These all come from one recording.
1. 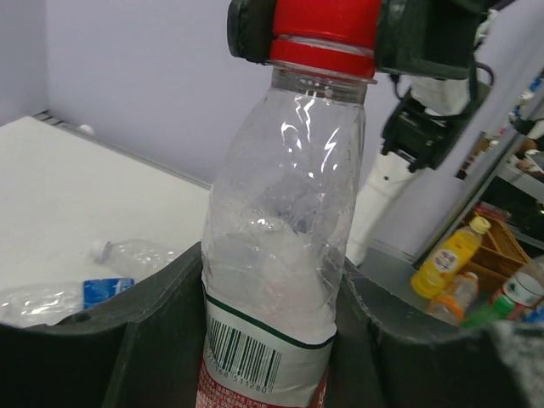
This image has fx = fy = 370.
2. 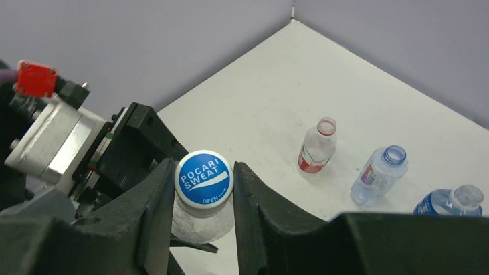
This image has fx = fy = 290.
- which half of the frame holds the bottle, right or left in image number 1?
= right
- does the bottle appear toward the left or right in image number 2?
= right
